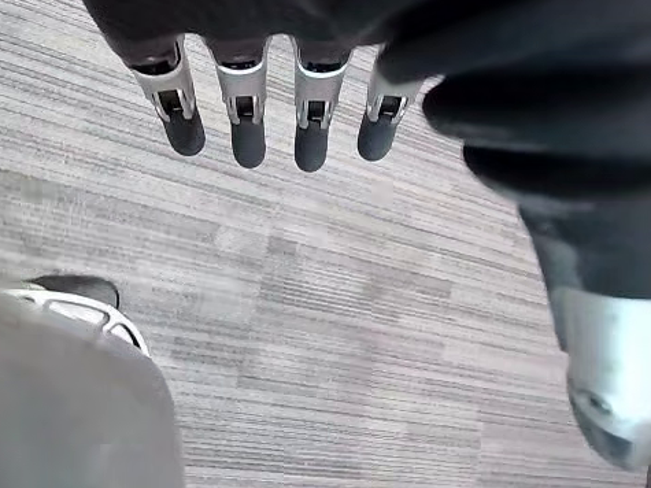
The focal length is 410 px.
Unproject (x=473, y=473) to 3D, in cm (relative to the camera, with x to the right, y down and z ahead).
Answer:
(26.4, 41.2, 75.6)

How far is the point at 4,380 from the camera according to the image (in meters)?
0.15

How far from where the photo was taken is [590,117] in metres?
0.06

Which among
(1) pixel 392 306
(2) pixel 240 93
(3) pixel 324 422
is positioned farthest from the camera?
(1) pixel 392 306

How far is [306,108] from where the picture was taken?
0.491ft

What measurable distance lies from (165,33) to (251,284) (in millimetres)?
548

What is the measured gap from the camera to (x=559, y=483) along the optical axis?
0.83m

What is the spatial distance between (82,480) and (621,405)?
6.87 inches

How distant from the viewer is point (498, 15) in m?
0.06

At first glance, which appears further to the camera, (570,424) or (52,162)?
(570,424)

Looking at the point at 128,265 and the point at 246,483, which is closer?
the point at 128,265

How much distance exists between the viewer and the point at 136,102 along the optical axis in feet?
1.84

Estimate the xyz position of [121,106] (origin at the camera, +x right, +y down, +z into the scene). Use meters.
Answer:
(-0.276, -0.186, 0.554)

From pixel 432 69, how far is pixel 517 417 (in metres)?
0.88

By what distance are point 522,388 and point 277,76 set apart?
0.72m

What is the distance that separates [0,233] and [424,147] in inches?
25.70

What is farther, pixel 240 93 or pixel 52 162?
pixel 52 162

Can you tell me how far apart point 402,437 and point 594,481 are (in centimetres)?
47.1

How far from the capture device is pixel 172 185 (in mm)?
575

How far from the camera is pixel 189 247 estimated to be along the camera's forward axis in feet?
1.91

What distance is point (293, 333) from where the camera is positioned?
642 mm

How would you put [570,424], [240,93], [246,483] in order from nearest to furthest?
[240,93] → [246,483] → [570,424]

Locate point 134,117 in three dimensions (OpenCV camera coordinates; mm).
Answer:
(-260, -173, 560)
